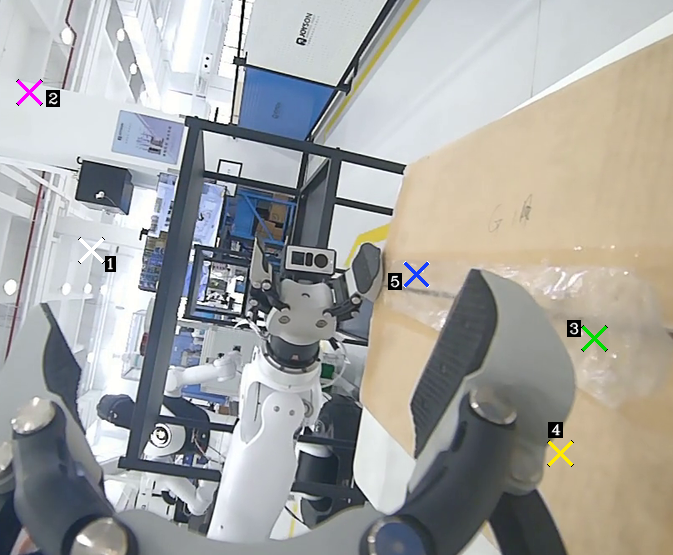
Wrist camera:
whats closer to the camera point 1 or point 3 point 3
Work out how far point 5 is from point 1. 545.7 centimetres
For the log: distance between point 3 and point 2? 392.9 centimetres
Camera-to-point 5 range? 34.9 centimetres
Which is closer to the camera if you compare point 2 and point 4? point 4
